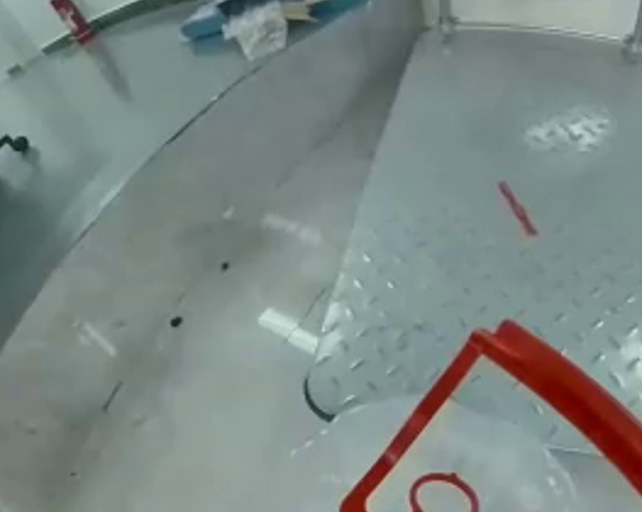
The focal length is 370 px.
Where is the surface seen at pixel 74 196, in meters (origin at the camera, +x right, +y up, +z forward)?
(-0.524, 0.155, 0.782)

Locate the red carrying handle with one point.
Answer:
[596,418]

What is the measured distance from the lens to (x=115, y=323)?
747 mm

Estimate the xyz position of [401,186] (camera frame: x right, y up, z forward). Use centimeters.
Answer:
(12.6, 11.5, 60.9)

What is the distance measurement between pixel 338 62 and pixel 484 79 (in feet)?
1.277

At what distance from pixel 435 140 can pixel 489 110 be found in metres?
0.142

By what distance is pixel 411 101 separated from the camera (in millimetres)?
780

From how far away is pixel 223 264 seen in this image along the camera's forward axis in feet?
2.920

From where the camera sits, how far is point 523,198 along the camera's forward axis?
1.706 feet

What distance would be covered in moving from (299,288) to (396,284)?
1.053 feet

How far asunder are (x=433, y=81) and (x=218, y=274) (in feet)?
2.095

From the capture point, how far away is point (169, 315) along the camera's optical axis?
84.2 centimetres

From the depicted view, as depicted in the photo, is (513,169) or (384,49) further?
(384,49)

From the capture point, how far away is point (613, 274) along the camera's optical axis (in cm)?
39.7

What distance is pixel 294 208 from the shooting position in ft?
3.059

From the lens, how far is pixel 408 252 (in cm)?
51.3

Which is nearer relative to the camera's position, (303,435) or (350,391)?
(350,391)
